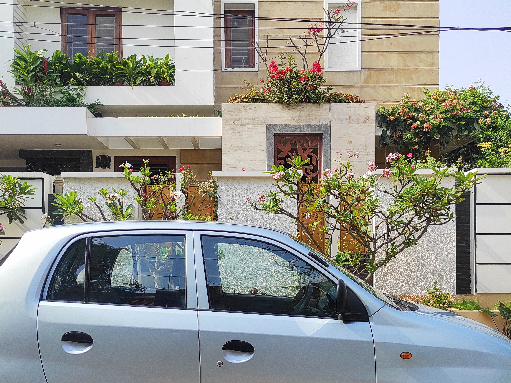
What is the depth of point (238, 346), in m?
2.69
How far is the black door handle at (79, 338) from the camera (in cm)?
275.0
